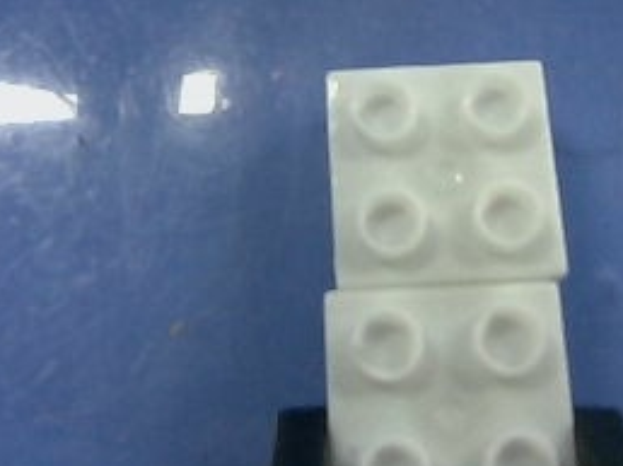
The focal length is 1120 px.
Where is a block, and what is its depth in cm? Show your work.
Location: (445, 196)
Edges: (330, 180), (555, 169)
Size in the image = sqrt((555 - 330)^2 + (180 - 169)^2) = 225 px
Physical size: about 3.2 cm
Depth = focal length * physical size / size in the image = 1120 * 3.2 / 225 = 15.9 cm
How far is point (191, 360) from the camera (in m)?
0.170
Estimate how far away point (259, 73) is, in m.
0.187
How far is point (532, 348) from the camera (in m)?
0.150
